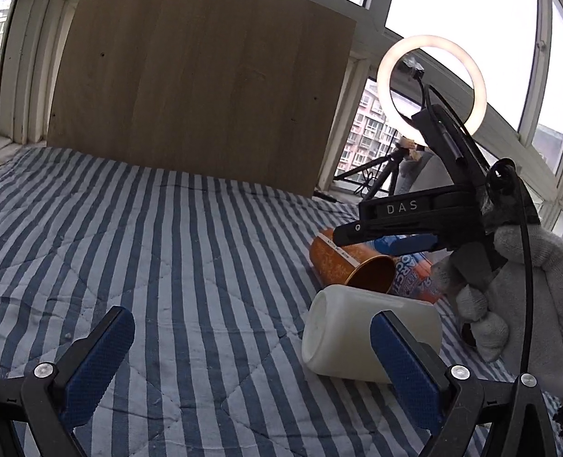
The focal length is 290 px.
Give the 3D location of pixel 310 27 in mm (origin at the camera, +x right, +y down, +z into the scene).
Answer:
(65, -384, 450)

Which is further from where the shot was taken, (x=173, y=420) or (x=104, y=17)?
(x=104, y=17)

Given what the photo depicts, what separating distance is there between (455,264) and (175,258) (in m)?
0.251

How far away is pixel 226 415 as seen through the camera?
5.82 inches

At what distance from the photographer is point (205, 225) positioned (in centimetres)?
34.6

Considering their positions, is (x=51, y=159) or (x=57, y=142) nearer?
(x=51, y=159)

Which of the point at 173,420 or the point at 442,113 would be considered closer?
the point at 173,420

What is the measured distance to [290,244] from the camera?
1.222 ft

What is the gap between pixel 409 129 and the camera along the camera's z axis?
562 millimetres

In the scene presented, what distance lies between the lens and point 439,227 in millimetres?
175

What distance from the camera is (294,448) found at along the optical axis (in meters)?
0.139

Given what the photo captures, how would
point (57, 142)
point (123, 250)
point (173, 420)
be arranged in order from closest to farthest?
1. point (173, 420)
2. point (123, 250)
3. point (57, 142)

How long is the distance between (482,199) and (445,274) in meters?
0.071

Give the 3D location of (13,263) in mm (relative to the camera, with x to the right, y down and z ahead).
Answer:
(-234, 32, 168)

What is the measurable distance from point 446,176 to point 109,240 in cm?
76.6

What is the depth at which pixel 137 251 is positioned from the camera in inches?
10.07

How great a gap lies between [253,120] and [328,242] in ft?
0.971

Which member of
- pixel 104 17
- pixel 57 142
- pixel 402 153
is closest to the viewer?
pixel 104 17

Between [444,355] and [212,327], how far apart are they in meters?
0.247

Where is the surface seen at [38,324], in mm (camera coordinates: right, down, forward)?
(-168, 70, 139)

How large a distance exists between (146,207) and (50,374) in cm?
31.2

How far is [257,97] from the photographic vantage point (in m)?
0.476

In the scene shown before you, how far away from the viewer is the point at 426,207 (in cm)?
17.4
